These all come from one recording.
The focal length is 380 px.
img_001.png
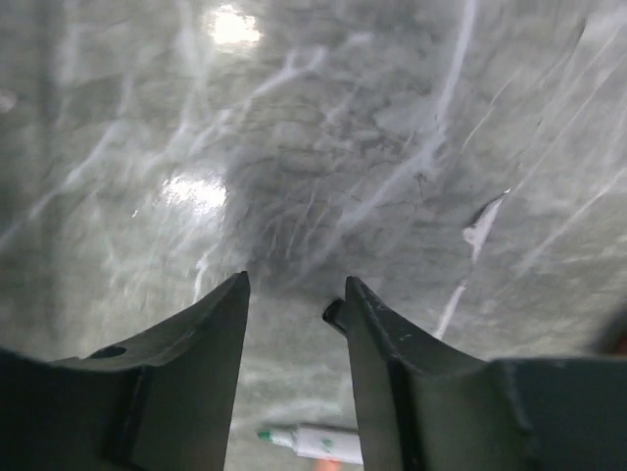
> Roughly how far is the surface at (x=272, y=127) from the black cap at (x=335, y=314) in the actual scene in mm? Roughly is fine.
82
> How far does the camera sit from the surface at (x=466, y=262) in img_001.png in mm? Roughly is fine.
158
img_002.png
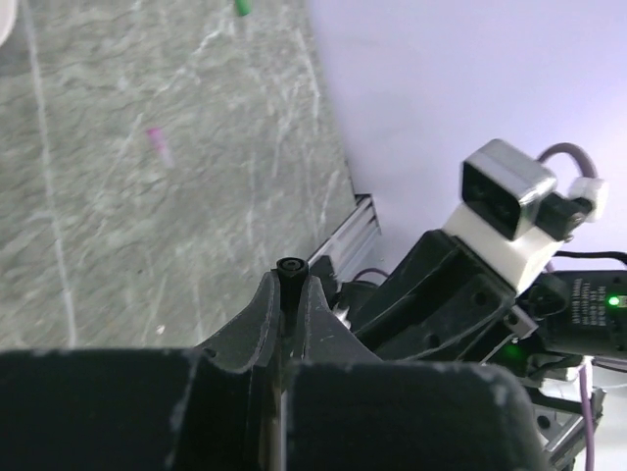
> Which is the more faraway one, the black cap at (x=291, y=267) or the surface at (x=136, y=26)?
surface at (x=136, y=26)
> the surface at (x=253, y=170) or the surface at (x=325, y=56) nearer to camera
surface at (x=253, y=170)
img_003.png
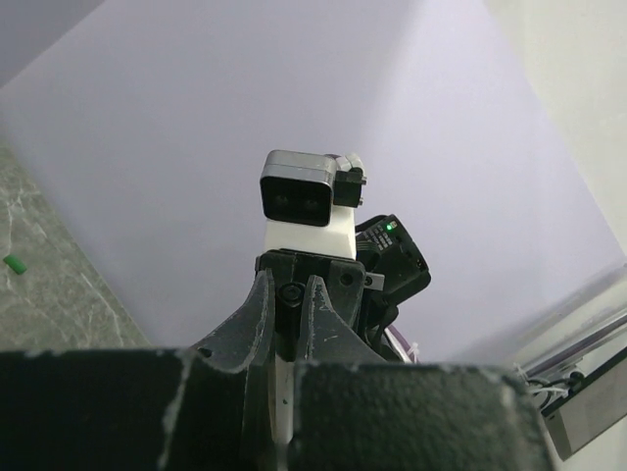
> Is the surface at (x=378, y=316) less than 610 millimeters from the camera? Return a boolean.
True
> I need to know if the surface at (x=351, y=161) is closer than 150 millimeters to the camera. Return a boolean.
False
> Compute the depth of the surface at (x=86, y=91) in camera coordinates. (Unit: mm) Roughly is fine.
730
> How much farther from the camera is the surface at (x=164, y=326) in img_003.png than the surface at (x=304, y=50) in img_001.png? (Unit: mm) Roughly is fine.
649
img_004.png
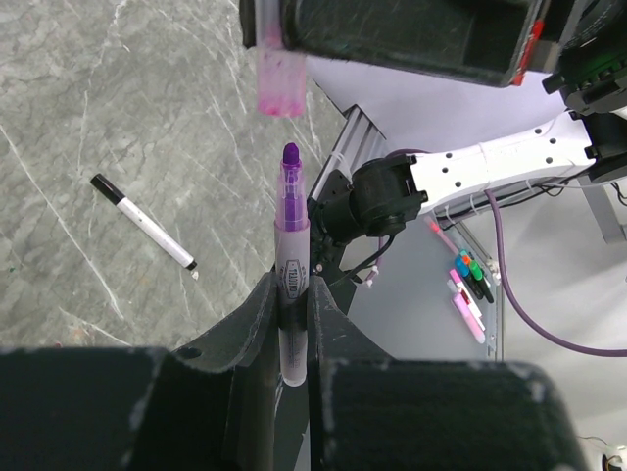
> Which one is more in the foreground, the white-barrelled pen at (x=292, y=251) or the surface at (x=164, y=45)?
white-barrelled pen at (x=292, y=251)
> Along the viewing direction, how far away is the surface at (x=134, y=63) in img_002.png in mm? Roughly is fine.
354
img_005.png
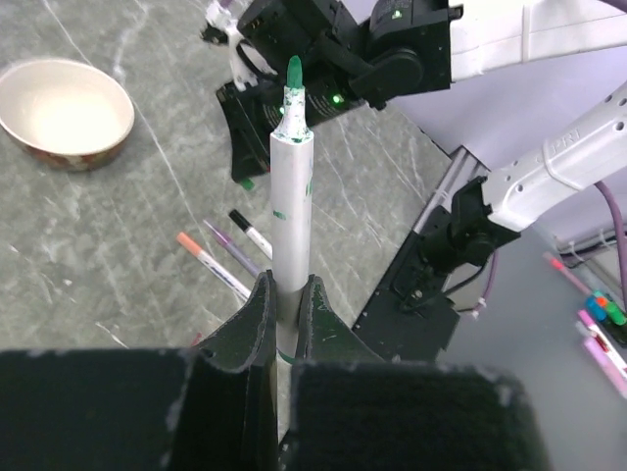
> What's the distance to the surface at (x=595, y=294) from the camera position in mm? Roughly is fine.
714
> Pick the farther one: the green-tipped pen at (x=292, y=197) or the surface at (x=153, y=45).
surface at (x=153, y=45)
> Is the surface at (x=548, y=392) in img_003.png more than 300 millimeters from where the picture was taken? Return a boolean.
True
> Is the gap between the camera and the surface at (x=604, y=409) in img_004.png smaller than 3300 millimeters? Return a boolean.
True
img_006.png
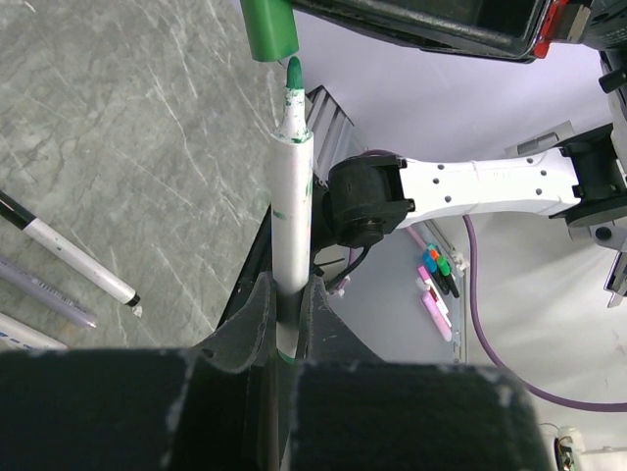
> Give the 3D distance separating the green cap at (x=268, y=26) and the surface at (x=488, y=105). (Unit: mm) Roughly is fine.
626
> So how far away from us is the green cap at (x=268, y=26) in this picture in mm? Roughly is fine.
90
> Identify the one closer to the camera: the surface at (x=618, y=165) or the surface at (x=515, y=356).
surface at (x=618, y=165)
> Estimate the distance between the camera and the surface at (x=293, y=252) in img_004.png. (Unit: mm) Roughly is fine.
118
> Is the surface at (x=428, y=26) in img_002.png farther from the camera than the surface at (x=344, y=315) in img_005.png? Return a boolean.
True
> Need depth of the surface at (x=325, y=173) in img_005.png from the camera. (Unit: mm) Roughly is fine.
562
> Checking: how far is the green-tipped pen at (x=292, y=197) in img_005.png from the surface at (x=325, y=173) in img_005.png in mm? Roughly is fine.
460
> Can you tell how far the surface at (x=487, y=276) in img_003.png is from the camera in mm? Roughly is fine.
747
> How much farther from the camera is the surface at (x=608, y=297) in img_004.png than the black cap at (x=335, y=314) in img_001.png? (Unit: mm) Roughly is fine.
796
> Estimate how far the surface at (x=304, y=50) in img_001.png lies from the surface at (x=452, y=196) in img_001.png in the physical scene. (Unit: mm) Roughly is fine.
75
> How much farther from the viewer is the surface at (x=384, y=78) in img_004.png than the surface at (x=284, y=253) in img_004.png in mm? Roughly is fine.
557
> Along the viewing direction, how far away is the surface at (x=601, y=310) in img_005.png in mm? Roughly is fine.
689
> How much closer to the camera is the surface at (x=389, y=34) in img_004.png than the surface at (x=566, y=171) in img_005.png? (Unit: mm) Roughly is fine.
269
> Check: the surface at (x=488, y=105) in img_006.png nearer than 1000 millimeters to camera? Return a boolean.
True
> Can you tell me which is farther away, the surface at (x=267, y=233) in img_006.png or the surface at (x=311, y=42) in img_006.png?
surface at (x=311, y=42) in img_006.png
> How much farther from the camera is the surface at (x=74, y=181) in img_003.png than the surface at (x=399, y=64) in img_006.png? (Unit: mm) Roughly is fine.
156
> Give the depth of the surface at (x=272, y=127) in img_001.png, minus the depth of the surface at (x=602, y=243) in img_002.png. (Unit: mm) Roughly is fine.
-467
